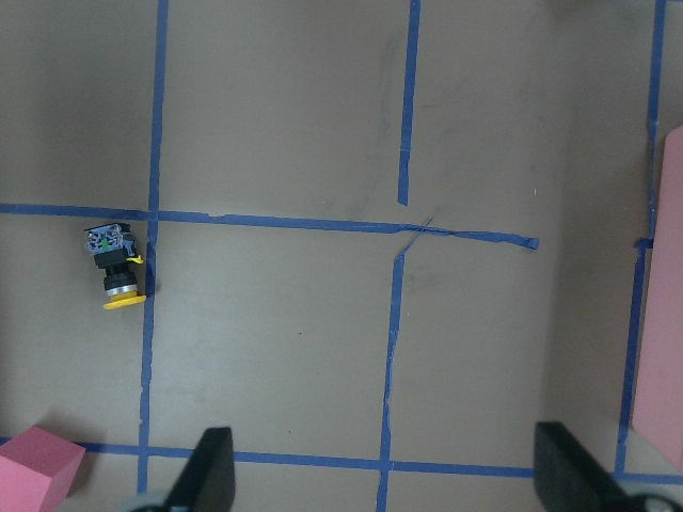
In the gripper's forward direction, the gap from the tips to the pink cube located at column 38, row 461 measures 27.6 centimetres.
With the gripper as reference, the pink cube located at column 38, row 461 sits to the left.
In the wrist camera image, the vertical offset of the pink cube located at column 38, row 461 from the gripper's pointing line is 16.0 centimetres down.
